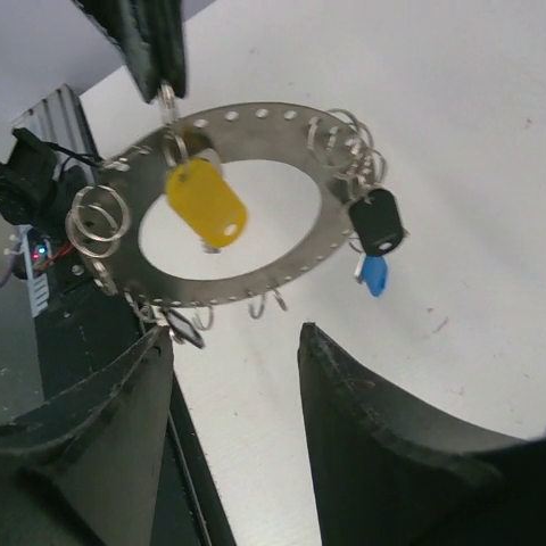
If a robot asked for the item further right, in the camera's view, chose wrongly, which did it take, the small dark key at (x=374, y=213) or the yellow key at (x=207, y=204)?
the yellow key

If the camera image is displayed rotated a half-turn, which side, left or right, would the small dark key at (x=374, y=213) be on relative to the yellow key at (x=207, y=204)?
left

